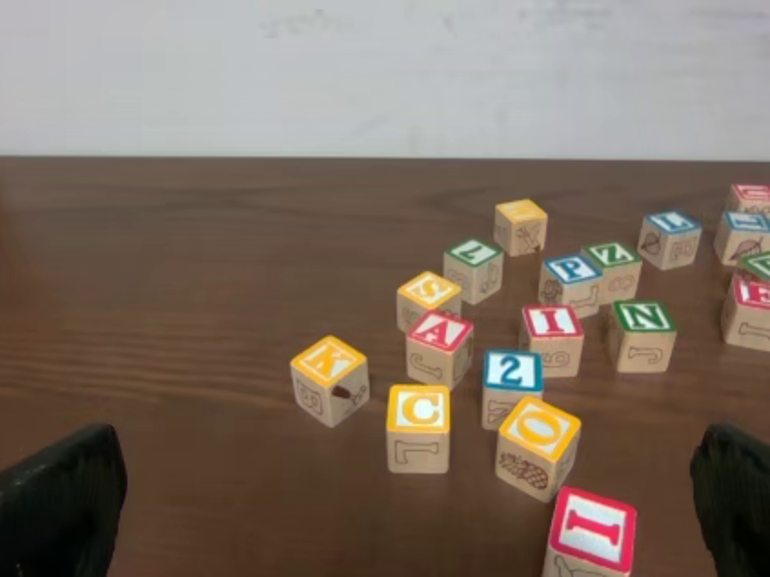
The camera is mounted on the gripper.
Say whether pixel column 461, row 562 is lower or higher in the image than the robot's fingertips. lower
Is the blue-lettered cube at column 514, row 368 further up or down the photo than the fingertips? up
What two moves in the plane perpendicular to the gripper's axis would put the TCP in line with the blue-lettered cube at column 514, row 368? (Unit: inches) 2.3 in right and 4.5 in down
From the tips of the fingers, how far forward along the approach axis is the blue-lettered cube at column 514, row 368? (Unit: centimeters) 17.5 cm
